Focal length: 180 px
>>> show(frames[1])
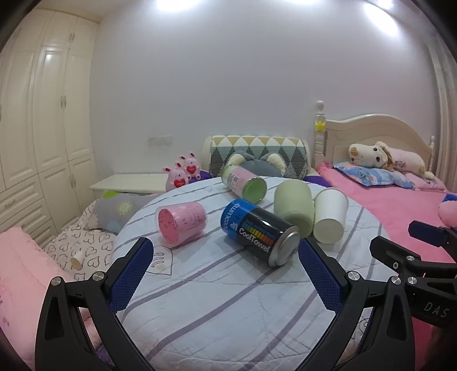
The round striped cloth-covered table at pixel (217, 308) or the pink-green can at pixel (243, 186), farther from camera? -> pink-green can
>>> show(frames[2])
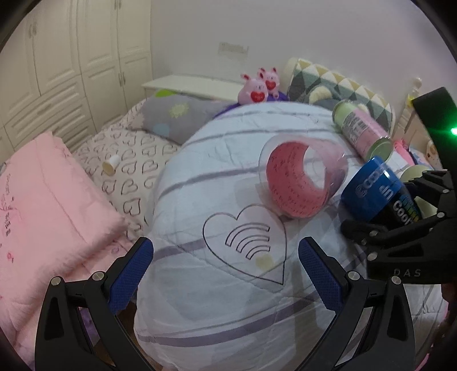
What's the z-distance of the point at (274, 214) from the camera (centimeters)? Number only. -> 14.0
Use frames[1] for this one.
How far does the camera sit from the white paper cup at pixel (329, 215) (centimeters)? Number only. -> 23.0
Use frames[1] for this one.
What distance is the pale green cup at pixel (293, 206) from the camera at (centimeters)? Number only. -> 25.7
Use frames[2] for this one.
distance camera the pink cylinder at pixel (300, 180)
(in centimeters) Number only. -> 16.3
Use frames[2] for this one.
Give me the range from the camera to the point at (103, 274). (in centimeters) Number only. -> 6.3
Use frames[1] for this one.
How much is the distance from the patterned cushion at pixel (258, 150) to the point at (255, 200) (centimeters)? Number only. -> 79.7
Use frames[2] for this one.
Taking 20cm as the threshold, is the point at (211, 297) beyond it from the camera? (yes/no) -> no
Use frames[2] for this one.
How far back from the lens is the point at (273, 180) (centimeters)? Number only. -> 15.0
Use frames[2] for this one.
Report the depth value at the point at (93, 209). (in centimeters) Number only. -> 38.2
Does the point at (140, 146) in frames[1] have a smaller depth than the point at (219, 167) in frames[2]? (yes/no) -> no
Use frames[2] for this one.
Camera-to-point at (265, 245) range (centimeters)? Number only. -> 12.1
